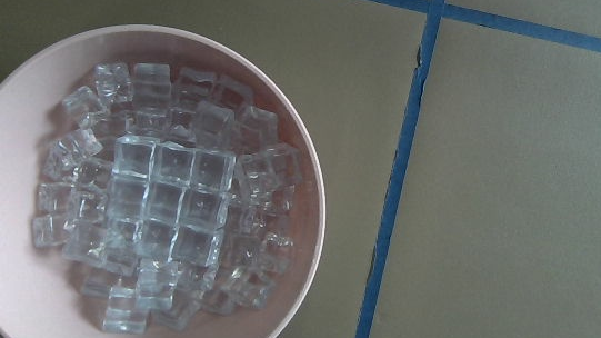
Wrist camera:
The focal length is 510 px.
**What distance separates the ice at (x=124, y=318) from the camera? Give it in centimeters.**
32

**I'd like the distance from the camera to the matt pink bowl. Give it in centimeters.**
31

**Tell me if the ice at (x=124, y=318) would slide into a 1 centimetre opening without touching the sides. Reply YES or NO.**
NO.

